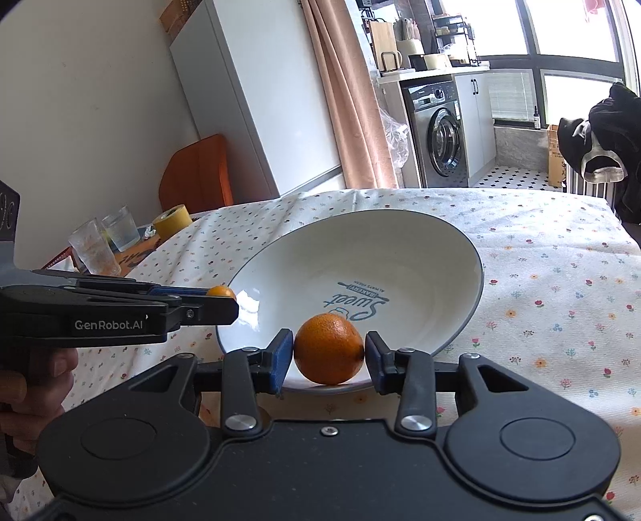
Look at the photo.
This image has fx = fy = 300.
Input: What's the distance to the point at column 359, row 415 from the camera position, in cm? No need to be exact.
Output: About 16 cm from the camera.
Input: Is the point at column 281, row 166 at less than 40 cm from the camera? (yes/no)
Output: No.
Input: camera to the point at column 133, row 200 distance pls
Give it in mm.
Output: Approximately 1134 mm.
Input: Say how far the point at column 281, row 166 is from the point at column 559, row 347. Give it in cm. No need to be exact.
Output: About 101 cm.
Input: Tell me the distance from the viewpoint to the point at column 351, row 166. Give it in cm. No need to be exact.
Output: 120 cm, roughly.
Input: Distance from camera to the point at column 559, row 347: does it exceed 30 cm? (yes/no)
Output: No.
